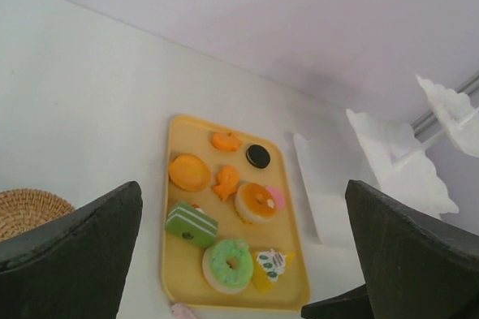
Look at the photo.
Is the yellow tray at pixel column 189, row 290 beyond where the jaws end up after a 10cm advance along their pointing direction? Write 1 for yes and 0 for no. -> 0
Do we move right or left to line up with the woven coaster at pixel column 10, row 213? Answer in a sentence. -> The side of the gripper that the woven coaster at pixel column 10, row 213 is on is the left.
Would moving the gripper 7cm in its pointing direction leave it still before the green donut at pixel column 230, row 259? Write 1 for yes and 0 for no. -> 1
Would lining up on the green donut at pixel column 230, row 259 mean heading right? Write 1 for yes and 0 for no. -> 0
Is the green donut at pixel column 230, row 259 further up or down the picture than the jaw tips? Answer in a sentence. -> The green donut at pixel column 230, row 259 is further down in the picture.
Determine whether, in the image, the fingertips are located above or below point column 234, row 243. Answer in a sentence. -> The fingertips appear above point column 234, row 243 in the image.
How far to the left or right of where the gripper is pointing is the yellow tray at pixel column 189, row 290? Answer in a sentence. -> The side offset from the fingertips to the yellow tray at pixel column 189, row 290 works out to 6.9cm to the left.
